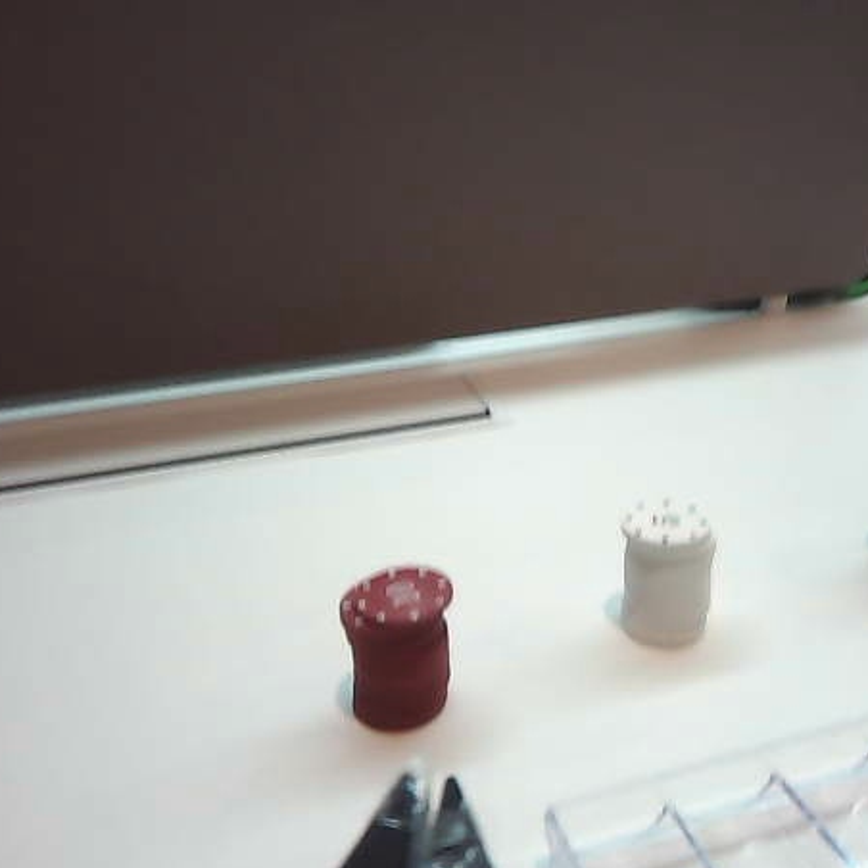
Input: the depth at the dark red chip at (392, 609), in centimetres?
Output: The camera is 32.9 cm from the dark red chip at (392, 609).
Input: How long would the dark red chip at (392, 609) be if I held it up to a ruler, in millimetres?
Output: Maybe 63 mm.
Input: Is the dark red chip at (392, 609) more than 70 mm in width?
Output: Nope
